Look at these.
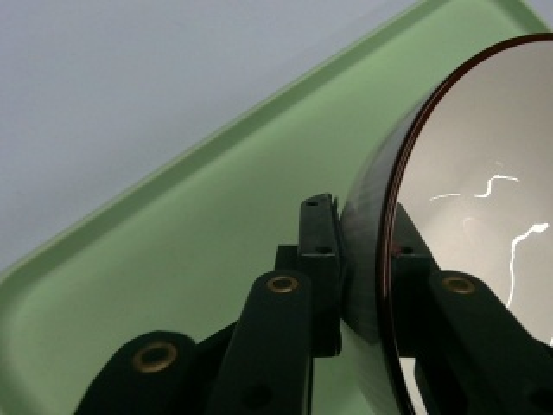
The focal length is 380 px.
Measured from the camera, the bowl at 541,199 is 0.170 meters away.
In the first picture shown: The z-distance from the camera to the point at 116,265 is 0.196 meters.
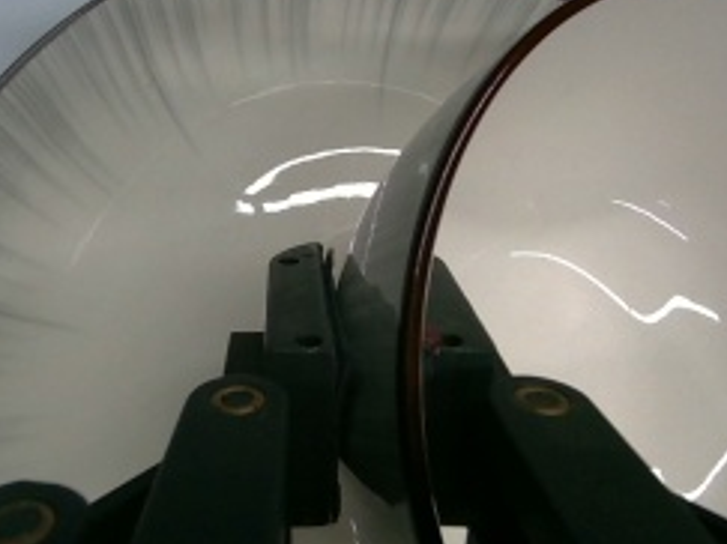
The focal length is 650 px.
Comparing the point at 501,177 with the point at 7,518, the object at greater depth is the point at 501,177.
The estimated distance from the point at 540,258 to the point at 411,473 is 0.122 meters.
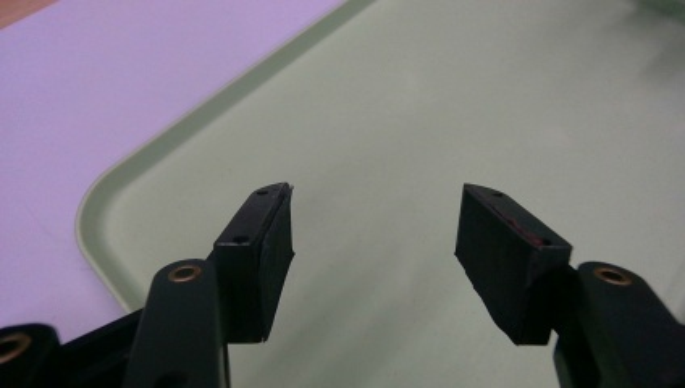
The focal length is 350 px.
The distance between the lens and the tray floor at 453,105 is 0.268 meters.
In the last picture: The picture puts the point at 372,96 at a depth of 0.271 meters.
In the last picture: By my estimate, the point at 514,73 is 0.276 meters from the camera.
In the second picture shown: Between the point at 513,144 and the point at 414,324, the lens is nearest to the point at 414,324.
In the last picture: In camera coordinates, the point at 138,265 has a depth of 0.210 meters.
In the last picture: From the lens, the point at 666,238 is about 0.229 meters away.
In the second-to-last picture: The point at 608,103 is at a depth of 0.158 meters.
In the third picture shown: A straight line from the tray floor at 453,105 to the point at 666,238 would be 0.165 meters long.
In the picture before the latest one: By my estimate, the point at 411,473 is 0.076 meters from the camera.
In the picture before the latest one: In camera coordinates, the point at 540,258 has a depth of 0.187 meters.
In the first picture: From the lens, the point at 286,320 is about 0.064 meters away.
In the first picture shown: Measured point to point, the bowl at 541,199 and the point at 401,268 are 0.139 meters apart.
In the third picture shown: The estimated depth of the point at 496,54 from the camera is 0.283 meters.
